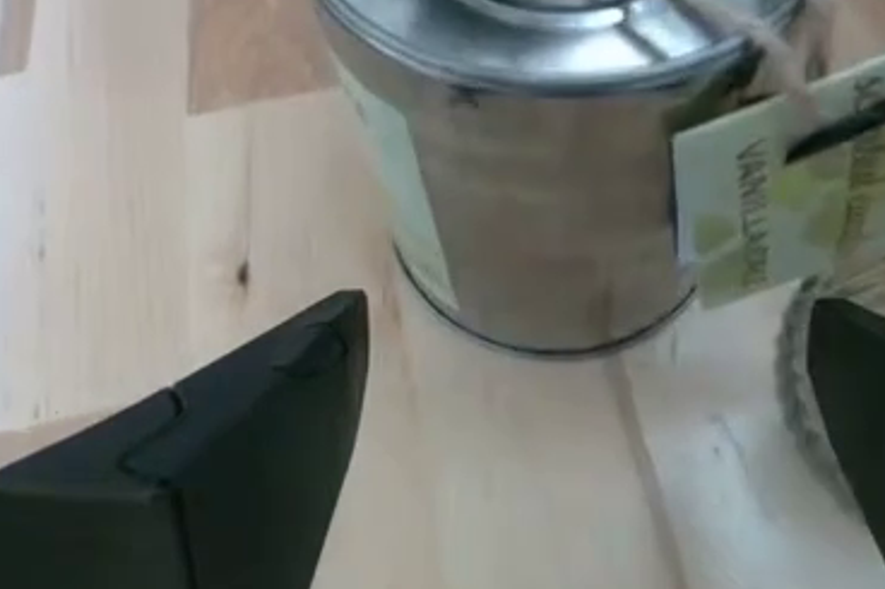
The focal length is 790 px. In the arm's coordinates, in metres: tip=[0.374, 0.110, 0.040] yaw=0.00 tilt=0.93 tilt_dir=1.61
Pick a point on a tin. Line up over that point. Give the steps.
Tin: pixel (554, 44)
Going straight down, the gripper lands at: (592, 435)
Offset right in the picture: about -0.005 m
Offset up in the picture: about 0.023 m
Picture right, in the arm's axes = (cos(yaw), sin(yaw)) = (cos(0.00), sin(0.00)) = (1.000, 0.000)
Picture up, in the arm's axes = (-sin(yaw), cos(yaw)) = (0.000, 1.000)
Move = offset right * picture right + offset up * picture up = -0.005 * (1.000, 0.000) + 0.023 * (0.000, 1.000) = (-0.005, 0.023) m
New position = tip + move = (0.374, 0.110) + (-0.005, 0.023) = (0.369, 0.133) m
Length of the move = sqrt((-0.005)^2 + 0.023^2) = 0.024 m
Lined up to begin with (within 0.02 m)? 0.024 >= 0.02, so no
